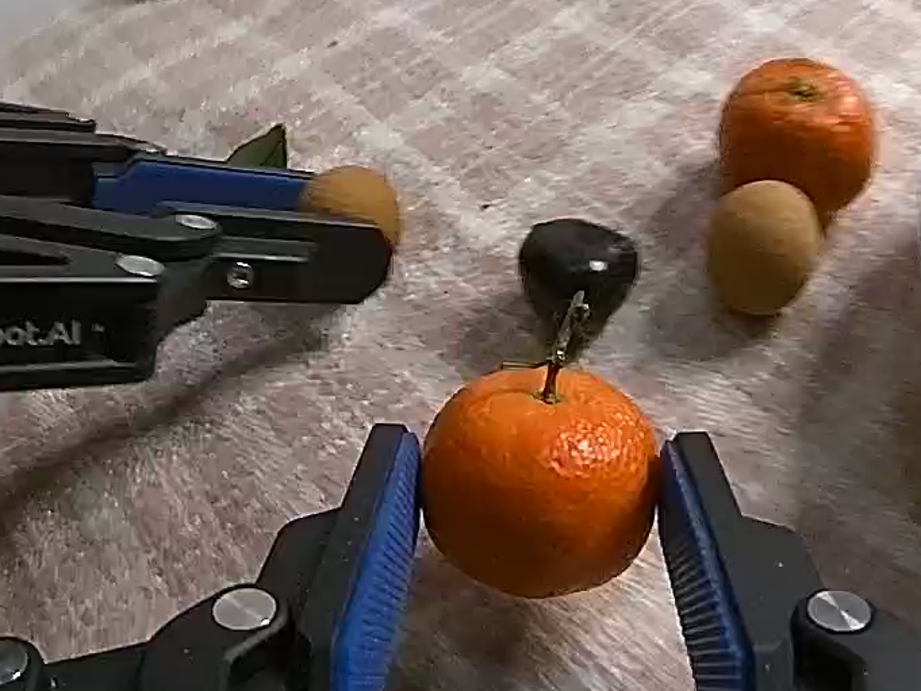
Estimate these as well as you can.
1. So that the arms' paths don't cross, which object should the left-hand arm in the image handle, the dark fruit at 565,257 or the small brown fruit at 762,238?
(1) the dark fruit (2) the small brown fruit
(1)
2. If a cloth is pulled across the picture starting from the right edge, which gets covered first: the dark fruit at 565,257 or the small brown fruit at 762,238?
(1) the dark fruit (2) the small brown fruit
(2)
